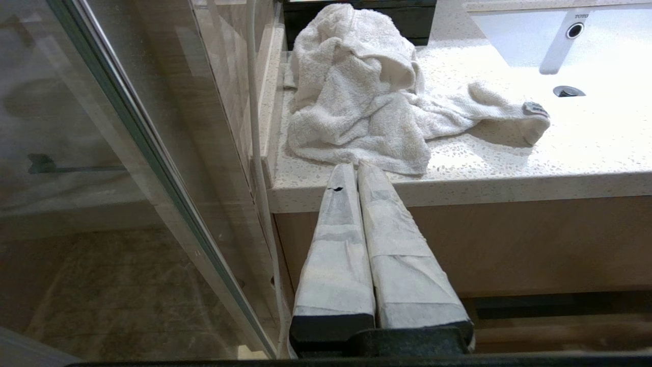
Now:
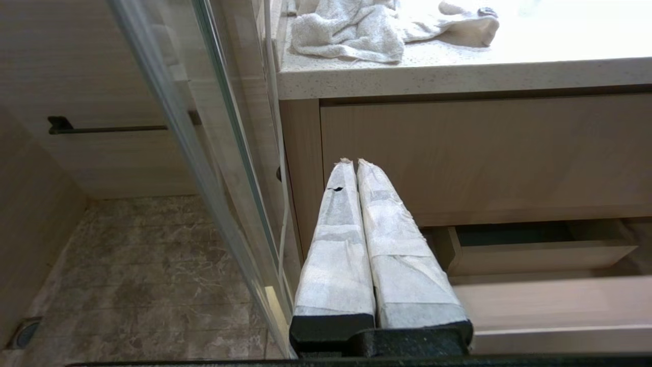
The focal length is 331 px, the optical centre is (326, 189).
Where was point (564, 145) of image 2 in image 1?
[610, 237]
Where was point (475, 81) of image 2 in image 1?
[517, 192]
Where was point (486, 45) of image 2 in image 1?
[530, 144]
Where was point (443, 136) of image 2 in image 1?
[469, 231]
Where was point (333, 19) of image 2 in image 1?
[341, 117]
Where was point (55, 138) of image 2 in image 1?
[35, 176]
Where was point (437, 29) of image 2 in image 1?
[468, 123]
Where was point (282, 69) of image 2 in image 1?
[275, 184]
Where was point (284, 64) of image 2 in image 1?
[279, 174]
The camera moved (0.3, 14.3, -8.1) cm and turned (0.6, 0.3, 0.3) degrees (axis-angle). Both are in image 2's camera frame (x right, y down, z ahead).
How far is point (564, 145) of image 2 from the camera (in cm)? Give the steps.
In image 1: (610, 237)
Lens distortion: small
Without the rotation = (610, 237) rotated by (-0.6, -0.3, -0.3) degrees = (608, 239)
Shift in y = 239 - 145 = 94 px
Pixels from centre = 239 - 189 = 50 px
Depth = (focal length * move down - pixels from centre * move ahead) / shift = (331 * 14.3 - 50 * (-8.1)) / 94 = (4733.3 - (-405)) / 94 = 5138.3 / 94 = 54.7 cm
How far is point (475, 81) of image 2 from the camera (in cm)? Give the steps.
In image 1: (517, 192)
Lens distortion: small
Without the rotation = (517, 192) rotated by (-0.6, -0.3, -0.3) degrees = (515, 194)
Shift in y = 194 - 81 = 113 px
Pixels from centre = 194 - 189 = 5 px
Depth = (focal length * move down - pixels from centre * move ahead) / shift = (331 * 14.3 - 5 * (-8.1)) / 113 = (4733.3 - (-40.5)) / 113 = 4773.8 / 113 = 42.2 cm
